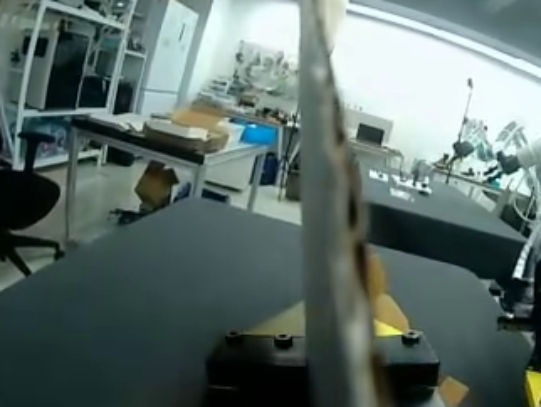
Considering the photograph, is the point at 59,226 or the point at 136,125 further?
the point at 59,226

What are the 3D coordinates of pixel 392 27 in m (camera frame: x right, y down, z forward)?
(1.655, -2.463, 4.302)

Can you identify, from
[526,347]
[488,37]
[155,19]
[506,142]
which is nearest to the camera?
[526,347]

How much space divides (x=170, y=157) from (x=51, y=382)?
119.0cm

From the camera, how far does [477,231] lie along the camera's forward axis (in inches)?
44.15

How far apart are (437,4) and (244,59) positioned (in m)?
2.784

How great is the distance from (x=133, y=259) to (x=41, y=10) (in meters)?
2.451

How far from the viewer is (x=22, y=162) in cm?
231.8

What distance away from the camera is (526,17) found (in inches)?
134.55

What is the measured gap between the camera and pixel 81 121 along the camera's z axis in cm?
144.7

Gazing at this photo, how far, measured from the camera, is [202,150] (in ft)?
4.509

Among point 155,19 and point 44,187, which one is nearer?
point 44,187

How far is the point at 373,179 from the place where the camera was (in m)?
1.632

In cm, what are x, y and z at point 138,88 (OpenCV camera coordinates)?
(-145.7, -120.2, 349.9)

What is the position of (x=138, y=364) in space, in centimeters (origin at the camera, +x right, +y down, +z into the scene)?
(-13.1, 15.5, 30.2)

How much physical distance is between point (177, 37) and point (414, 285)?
4.023 meters

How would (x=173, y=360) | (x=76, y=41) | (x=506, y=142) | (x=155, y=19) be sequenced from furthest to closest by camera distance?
(x=155, y=19) > (x=76, y=41) > (x=506, y=142) > (x=173, y=360)

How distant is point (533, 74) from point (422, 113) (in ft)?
6.516

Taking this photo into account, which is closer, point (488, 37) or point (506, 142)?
point (506, 142)

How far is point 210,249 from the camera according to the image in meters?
0.582

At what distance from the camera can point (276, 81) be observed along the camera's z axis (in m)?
4.678

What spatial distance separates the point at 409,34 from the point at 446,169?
2.126 meters

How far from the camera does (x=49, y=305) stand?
334 mm
